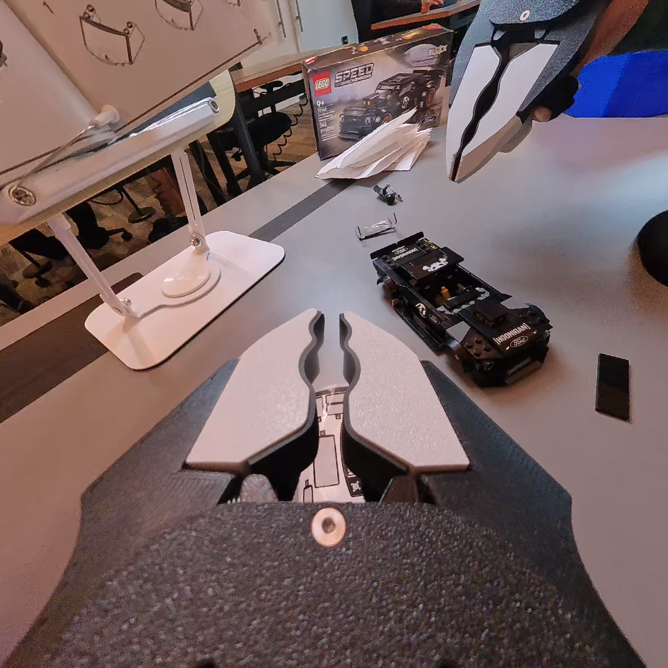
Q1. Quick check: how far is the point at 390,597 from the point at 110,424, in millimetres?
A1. 288 millimetres

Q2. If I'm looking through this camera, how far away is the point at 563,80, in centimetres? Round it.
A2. 20 centimetres

